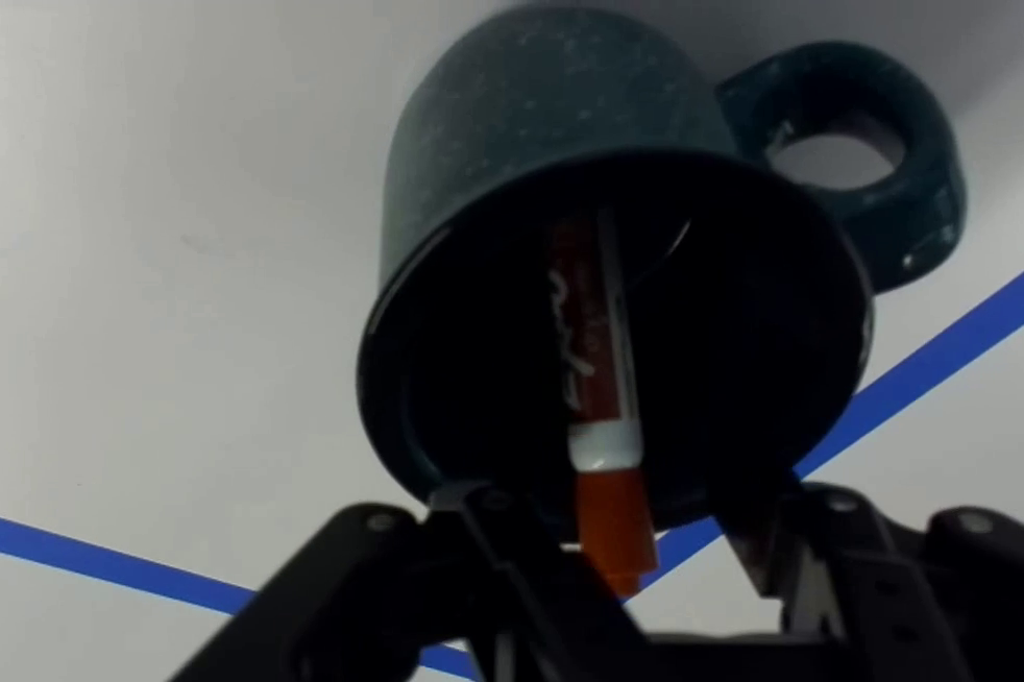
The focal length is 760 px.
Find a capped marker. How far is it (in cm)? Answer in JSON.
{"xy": [596, 344], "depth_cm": 17.2}
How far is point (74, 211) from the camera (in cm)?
21.5
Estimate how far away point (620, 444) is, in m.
0.170
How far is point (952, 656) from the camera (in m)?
0.084
